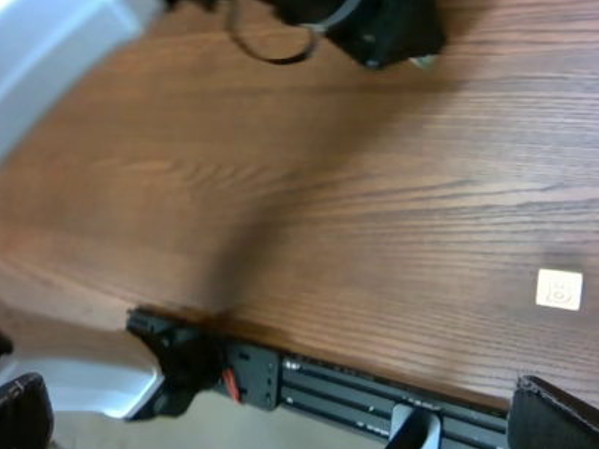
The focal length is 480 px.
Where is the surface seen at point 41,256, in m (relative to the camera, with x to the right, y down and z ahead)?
(-0.432, 0.054, 0.779)

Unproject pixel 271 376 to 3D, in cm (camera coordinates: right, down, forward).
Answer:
(-3.1, 16.8, 52.9)

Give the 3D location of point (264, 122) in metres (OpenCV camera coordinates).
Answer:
(-0.041, -0.117, 0.553)

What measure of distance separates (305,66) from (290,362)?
0.325m

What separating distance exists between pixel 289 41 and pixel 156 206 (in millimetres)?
279

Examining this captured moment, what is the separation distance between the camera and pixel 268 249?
555 mm

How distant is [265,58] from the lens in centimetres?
54.9

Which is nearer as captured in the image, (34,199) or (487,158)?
(487,158)

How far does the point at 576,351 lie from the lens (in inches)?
16.05

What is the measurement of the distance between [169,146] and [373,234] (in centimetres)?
30.3

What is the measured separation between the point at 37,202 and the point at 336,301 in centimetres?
56.2

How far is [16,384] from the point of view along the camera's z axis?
83 mm

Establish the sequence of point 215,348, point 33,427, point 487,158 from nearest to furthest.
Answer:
point 33,427, point 487,158, point 215,348

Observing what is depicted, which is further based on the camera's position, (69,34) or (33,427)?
(69,34)

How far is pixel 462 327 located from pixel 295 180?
0.230 m

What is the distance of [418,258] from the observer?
0.471 meters

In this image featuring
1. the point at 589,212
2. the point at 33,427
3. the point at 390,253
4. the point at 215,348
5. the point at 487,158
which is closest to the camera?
the point at 33,427

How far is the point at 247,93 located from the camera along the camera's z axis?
1.844 ft

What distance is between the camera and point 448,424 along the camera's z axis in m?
0.443

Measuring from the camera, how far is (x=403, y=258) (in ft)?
1.565

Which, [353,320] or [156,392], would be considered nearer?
[156,392]

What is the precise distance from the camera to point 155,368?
0.450m

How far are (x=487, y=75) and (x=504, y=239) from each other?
147mm
